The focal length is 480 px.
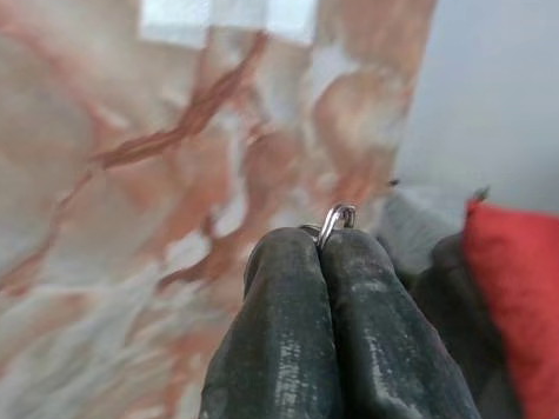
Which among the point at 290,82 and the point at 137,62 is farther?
the point at 290,82

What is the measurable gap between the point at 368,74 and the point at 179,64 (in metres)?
0.143

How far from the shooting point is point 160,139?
239mm

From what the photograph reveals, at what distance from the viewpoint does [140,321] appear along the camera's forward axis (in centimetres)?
27.9

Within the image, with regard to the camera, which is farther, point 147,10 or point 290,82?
point 290,82

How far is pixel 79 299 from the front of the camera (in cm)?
24.6

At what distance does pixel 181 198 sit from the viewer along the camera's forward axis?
26.2 centimetres

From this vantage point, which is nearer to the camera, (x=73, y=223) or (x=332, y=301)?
(x=332, y=301)

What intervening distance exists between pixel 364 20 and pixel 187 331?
0.225 metres

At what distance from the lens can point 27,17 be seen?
183mm

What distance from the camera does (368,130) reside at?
0.345 m

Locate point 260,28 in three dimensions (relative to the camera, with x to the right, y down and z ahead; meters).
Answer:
(-0.010, -0.095, 0.252)

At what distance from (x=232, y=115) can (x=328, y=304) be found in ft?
0.673

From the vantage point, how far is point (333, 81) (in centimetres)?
30.2

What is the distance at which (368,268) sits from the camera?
0.075 m

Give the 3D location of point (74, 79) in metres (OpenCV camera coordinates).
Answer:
(-0.087, -0.055, 0.202)

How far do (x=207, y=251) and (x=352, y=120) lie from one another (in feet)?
0.436
